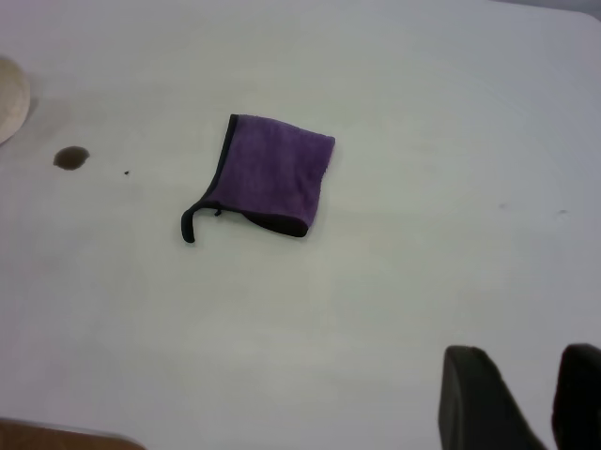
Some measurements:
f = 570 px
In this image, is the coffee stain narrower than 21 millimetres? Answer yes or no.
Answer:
No.
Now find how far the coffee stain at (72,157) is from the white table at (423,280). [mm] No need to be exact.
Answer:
366 millimetres.
